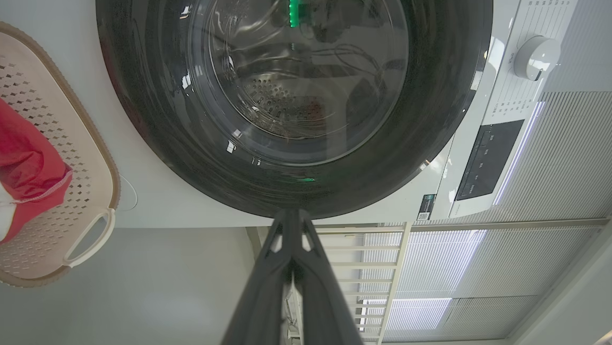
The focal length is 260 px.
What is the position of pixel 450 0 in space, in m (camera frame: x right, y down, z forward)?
(0.161, -0.191, 0.283)

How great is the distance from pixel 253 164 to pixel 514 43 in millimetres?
420

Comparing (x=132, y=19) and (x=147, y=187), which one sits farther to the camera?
(x=147, y=187)

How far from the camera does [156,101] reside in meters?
0.36

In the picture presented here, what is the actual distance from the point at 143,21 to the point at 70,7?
0.370 feet

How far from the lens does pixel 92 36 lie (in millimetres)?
338

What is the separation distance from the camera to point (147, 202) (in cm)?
50.0

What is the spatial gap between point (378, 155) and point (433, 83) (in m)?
0.13

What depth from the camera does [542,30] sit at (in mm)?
341

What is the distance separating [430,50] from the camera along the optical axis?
0.32 metres

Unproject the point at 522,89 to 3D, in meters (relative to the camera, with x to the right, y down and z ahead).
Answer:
(0.330, -0.127, 0.391)

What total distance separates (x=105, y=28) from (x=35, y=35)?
0.14 meters

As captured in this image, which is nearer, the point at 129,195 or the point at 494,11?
the point at 494,11

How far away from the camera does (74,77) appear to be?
36.6 centimetres

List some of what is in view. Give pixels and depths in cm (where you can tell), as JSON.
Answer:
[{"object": "dark control panel", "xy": [485, 158]}, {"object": "round white knob", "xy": [537, 58], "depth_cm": 35.2}]

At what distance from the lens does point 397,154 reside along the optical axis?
399 millimetres

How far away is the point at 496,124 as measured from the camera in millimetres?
421
